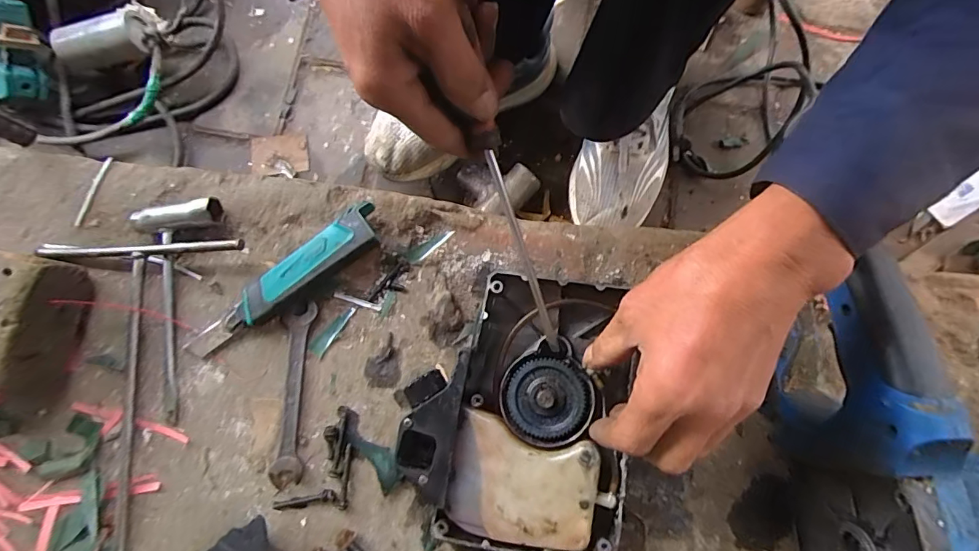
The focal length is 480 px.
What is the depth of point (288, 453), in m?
0.376
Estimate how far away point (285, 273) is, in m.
0.371
